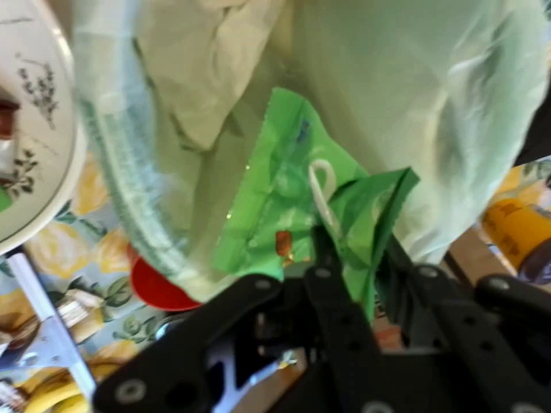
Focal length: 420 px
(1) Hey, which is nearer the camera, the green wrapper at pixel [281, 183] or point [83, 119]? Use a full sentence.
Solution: Of the green wrapper at pixel [281, 183] and point [83, 119], the one in front from the camera's view is the green wrapper at pixel [281, 183].
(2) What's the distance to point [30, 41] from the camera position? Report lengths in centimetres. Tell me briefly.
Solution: Looking through the camera, point [30, 41] is about 33.0 centimetres away.
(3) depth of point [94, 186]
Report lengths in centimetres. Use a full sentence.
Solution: From the viewpoint of this photo, point [94, 186] is 45.4 centimetres away.
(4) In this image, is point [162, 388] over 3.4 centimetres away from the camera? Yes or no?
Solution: yes
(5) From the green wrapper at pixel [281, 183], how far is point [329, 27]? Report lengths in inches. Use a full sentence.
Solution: Taking depth into account, the green wrapper at pixel [281, 183] and point [329, 27] are 7.3 inches apart.
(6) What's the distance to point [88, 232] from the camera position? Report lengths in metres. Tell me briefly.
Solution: The camera sees point [88, 232] at a depth of 0.486 metres.
